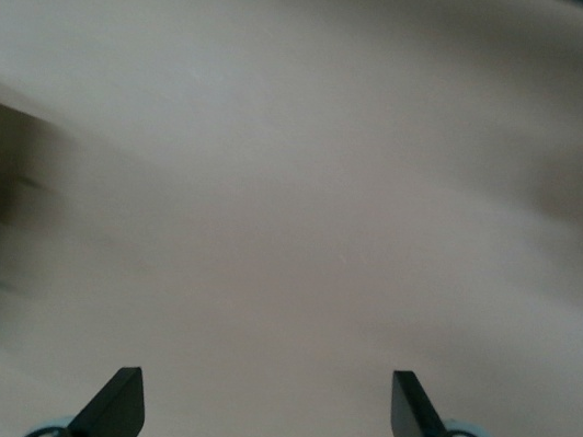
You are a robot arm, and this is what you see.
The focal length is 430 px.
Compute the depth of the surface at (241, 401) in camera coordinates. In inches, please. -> 24.3 in.
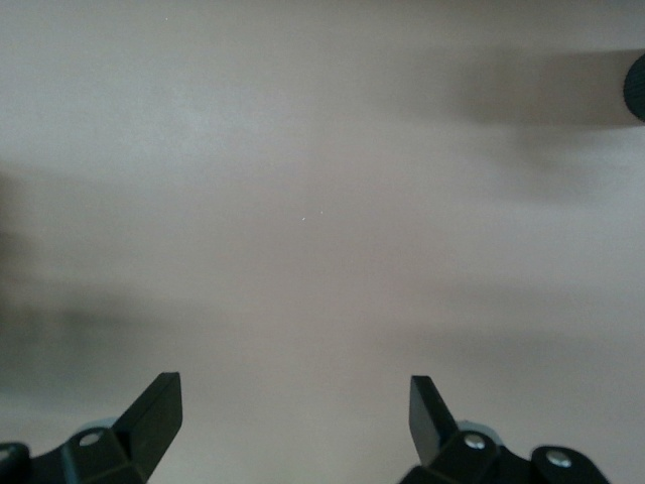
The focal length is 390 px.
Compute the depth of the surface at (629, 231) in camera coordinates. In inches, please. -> 20.8 in.
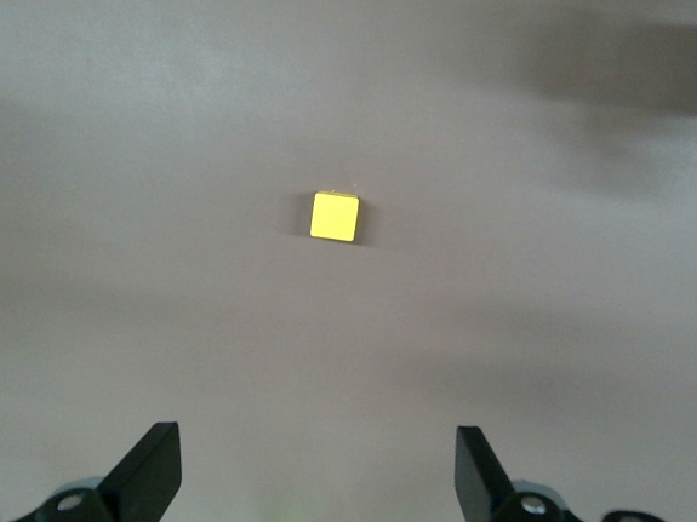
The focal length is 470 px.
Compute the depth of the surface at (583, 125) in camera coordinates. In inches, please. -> 21.5 in.
